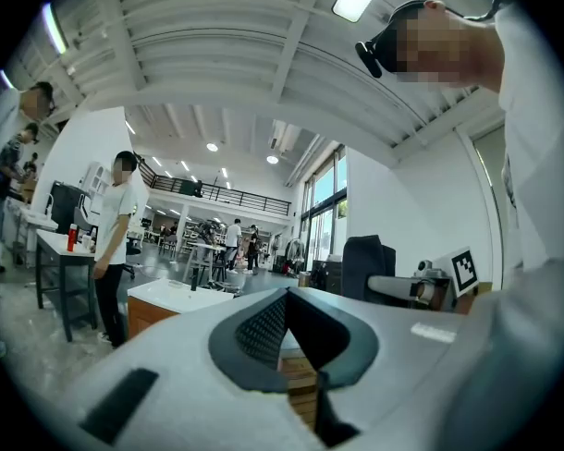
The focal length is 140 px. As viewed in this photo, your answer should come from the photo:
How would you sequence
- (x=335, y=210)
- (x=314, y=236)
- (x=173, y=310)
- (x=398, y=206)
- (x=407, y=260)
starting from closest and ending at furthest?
(x=173, y=310) < (x=407, y=260) < (x=398, y=206) < (x=335, y=210) < (x=314, y=236)

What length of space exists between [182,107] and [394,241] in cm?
812.3

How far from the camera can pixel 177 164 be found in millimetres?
5711

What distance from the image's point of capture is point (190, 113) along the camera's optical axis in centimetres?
432.9

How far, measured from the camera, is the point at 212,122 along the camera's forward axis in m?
4.875

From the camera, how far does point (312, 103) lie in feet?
4.356

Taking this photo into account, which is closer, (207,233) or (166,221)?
(207,233)

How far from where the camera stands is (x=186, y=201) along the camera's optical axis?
573.2 cm

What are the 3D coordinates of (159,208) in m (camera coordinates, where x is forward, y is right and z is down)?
(5.935, -6.459, -0.869)

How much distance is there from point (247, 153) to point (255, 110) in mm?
5684

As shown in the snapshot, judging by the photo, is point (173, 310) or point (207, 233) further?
point (207, 233)

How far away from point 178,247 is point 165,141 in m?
5.716

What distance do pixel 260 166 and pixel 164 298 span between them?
265.39 inches

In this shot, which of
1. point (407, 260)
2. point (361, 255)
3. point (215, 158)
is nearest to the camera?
point (361, 255)

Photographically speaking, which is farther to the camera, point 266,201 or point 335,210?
point 266,201

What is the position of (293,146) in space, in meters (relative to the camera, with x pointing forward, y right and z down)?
(5.168, 0.469, -3.208)

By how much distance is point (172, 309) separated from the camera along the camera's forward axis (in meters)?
0.568

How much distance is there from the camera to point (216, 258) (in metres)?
2.827

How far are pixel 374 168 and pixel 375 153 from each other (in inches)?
26.98

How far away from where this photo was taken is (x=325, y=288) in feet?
5.737

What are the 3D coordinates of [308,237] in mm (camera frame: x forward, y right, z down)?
(5263, 1009, 445)

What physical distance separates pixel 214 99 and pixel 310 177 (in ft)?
17.776

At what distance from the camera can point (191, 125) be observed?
4.969 meters
